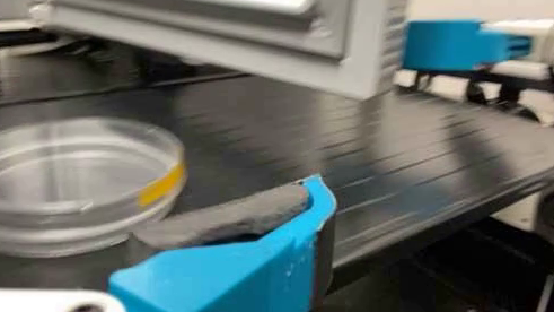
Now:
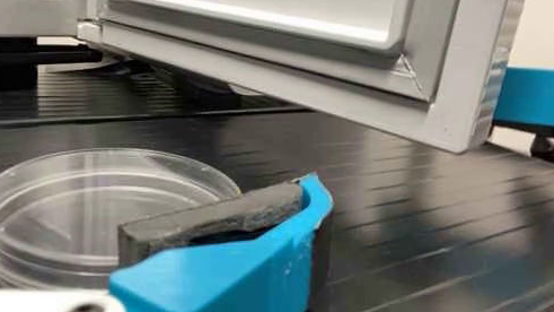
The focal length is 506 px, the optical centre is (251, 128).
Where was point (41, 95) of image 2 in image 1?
[1, 79]
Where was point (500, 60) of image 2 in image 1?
[397, 16]
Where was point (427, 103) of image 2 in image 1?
[338, 59]
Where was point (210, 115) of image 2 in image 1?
[163, 86]
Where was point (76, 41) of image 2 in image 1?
[28, 25]
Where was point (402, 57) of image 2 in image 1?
[317, 19]
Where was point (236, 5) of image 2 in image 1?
out of view
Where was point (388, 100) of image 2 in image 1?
[309, 58]
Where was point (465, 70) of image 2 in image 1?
[367, 27]
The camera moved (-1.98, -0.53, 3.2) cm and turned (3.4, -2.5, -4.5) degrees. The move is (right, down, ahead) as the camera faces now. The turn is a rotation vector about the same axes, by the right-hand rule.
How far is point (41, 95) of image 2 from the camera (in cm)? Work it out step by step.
Match in image 1: (1, 79)
Lens distortion: small
Without the rotation = (1, 79) rotated by (-3.4, 2.5, 4.5) degrees = (32, 92)
Disparity in x = 32 − 41 = -9 px, too small to triangulate
Depth by eye ≈ 38.9 cm
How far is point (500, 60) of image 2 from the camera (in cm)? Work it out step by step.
Match in image 1: (397, 16)
Lens distortion: small
Without the rotation = (397, 16) rotated by (-3.4, 2.5, 4.5) degrees = (427, 58)
Disparity in x = 427 − 500 = -73 px
Pixels from centre = 427 − 251 = 176 px
Depth = (focal length × move right − pixels from centre × move ahead) ÷ disparity = (506 × (-1.98) − 176 × 3.2) ÷ (-73) = (-1001.88 − 563.2) ÷ (-73) = -1565.08 ÷ (-73) = 21.4 cm
